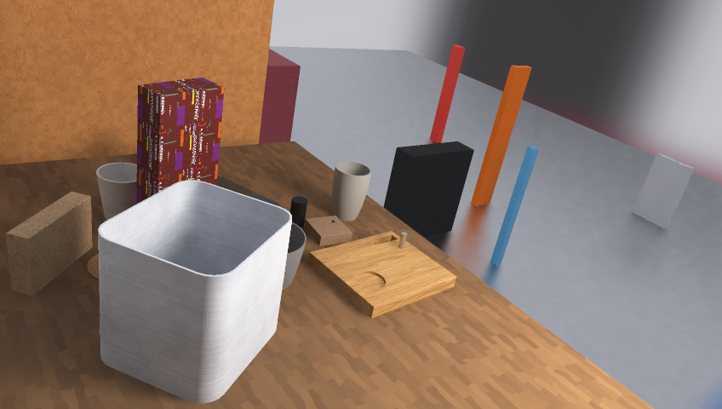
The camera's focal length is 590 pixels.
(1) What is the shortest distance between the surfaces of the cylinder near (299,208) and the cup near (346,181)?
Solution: 6.2 centimetres
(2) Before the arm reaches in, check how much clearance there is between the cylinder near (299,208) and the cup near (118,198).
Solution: 24.2 centimetres
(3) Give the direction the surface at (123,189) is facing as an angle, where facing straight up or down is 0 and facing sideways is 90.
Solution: 82 deg
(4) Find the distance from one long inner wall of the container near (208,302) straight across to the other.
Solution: 15.6 centimetres
